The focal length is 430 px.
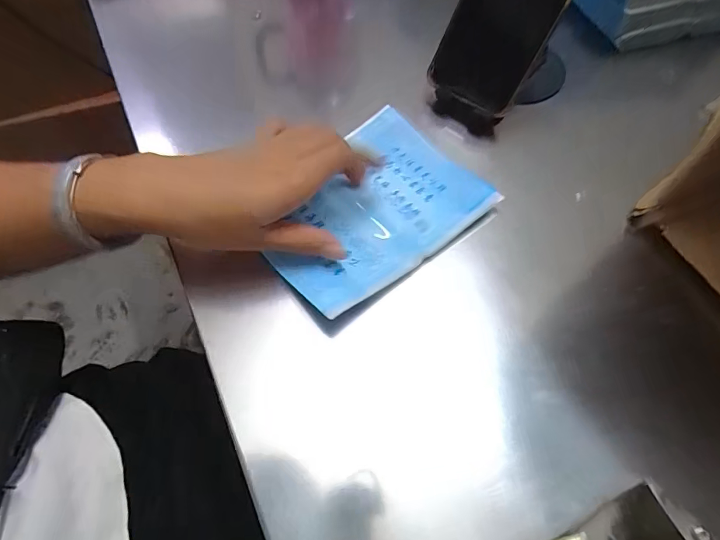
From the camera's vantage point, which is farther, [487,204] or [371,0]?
[371,0]

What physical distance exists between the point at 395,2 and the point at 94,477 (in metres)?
0.616

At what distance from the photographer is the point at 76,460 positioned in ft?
0.994

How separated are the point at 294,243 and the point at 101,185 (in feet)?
0.382

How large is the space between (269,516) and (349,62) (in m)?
0.640

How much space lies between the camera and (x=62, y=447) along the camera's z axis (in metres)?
0.305

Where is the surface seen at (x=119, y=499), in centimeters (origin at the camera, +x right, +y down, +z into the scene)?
(-17.0, 16.2, 30.2)

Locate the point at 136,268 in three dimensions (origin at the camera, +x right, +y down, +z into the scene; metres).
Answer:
(-0.593, -0.004, 1.138)

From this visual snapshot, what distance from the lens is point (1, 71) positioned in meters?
0.785

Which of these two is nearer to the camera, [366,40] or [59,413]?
[59,413]

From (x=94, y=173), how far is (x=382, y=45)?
1.771 feet

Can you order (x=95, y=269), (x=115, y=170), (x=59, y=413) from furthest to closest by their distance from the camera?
(x=95, y=269), (x=59, y=413), (x=115, y=170)

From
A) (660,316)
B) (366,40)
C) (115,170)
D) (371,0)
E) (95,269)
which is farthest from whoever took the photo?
(95,269)

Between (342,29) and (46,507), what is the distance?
0.591 m

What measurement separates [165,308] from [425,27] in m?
0.845

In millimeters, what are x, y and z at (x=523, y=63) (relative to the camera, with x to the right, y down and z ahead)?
(123, -156, 323)

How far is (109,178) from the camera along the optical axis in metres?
0.251

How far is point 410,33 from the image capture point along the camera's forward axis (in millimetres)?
666

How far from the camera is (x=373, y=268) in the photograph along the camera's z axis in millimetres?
289

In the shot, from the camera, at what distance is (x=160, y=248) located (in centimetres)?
112.5

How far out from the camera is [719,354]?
0.264 meters

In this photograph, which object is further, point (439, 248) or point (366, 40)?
point (366, 40)

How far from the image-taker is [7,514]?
0.265 m
